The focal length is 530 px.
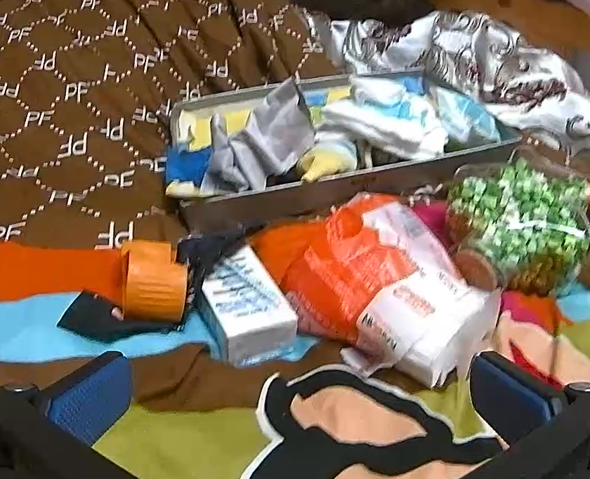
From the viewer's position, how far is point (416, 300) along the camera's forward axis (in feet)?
1.071

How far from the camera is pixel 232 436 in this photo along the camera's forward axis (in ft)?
0.875

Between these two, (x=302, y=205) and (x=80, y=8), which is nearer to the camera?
(x=302, y=205)

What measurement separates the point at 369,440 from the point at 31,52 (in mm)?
622

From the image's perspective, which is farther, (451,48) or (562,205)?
(451,48)

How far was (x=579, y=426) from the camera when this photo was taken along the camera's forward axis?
0.256 ft

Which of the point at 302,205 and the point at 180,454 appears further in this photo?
the point at 302,205

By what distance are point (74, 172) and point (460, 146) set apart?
401 mm

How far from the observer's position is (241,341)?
347 mm

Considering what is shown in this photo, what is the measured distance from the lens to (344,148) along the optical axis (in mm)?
503

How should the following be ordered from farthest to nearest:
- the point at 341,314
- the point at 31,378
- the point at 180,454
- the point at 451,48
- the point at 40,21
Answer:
the point at 451,48 > the point at 40,21 > the point at 341,314 > the point at 31,378 > the point at 180,454

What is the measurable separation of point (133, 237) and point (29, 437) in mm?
380

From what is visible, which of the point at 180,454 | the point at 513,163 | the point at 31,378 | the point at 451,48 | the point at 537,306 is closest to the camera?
the point at 180,454

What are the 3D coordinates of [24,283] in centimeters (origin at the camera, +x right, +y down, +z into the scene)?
(-20.3, 3.4, 35.8)

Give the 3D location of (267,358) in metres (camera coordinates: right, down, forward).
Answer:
(-0.019, 0.084, 0.365)

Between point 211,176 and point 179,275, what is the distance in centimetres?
20.5

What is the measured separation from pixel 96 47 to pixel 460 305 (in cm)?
58.4

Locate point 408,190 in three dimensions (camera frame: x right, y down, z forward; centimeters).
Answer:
(11.2, -4.8, 51.0)

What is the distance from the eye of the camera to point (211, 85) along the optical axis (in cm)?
71.1

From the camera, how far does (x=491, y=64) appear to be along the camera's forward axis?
725mm

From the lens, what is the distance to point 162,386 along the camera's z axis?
0.955 ft

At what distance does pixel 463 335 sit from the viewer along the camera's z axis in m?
0.320

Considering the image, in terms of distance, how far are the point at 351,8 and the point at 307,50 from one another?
290 mm
